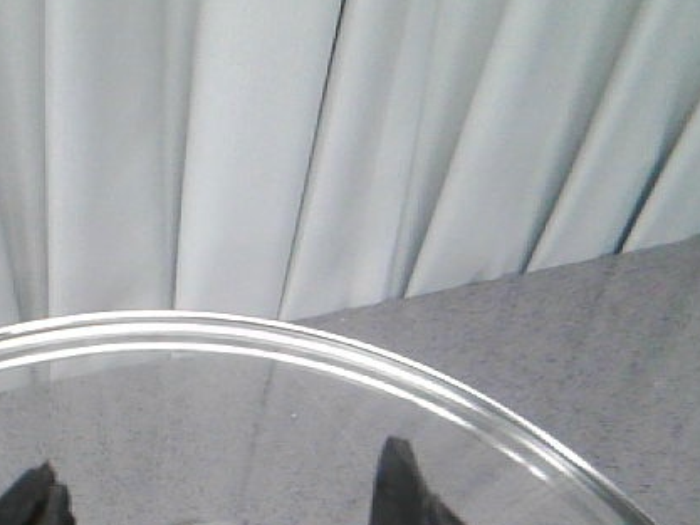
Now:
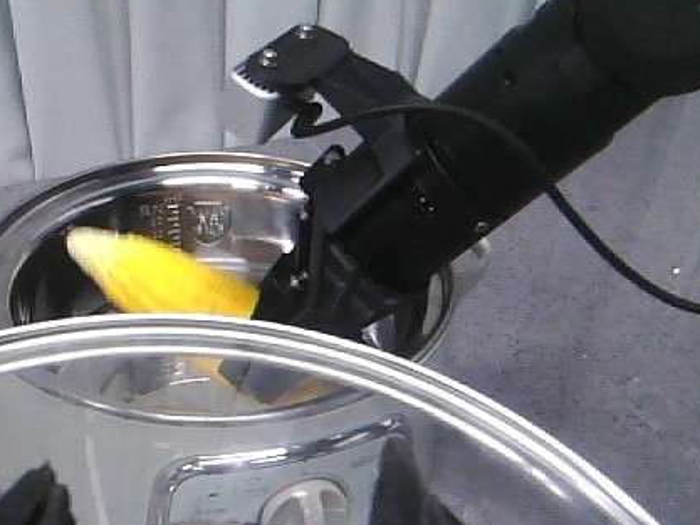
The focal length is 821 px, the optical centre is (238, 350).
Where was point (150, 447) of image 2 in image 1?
out of view
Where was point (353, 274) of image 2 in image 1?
out of view
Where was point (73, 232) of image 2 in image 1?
out of view
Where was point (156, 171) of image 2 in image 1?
out of view
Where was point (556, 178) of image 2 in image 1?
moved
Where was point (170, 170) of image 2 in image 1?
out of view
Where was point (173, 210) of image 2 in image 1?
out of view
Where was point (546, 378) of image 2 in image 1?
out of view
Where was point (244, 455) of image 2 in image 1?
out of view
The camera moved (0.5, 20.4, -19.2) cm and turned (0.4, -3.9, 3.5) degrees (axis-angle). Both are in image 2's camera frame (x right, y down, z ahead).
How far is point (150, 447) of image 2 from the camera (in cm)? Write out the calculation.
Same point in image 1: out of view, so can't triangulate
Estimated depth ≈ 31.9 cm
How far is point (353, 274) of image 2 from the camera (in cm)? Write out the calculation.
Same point in image 1: out of view, so can't triangulate
Estimated depth ≈ 32.8 cm
